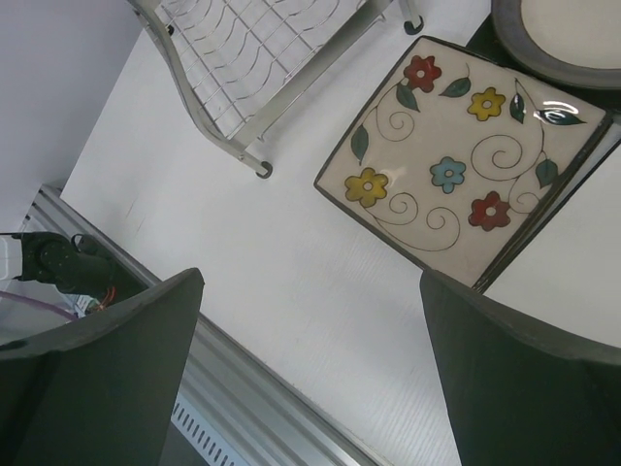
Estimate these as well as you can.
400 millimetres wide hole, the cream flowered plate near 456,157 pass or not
Yep.
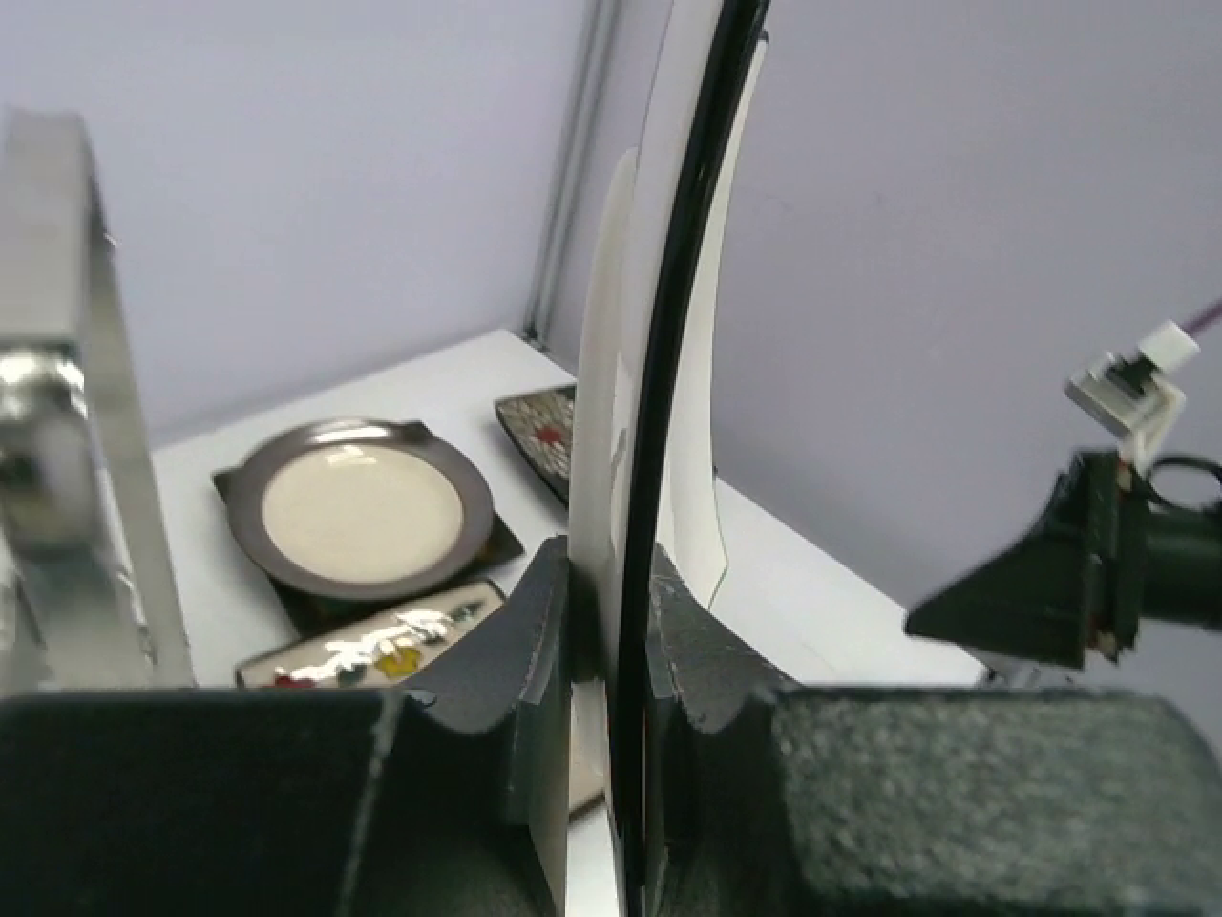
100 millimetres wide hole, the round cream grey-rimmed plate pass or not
Nope.
